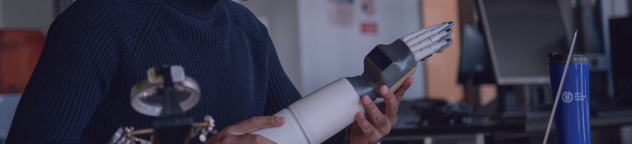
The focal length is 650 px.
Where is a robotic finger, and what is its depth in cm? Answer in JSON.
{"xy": [428, 33], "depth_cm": 101.8}
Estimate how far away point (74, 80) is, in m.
0.989
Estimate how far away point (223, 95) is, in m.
1.200
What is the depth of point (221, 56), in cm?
121.1
